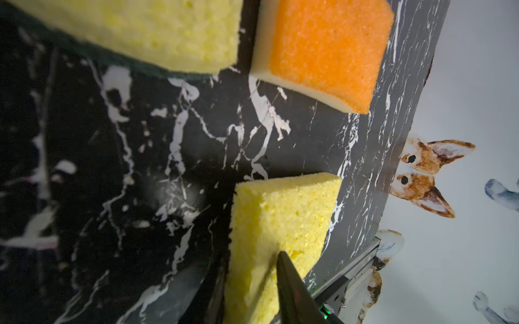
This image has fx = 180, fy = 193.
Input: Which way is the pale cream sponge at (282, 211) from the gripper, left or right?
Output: right
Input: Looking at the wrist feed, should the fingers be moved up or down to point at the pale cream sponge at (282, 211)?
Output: up
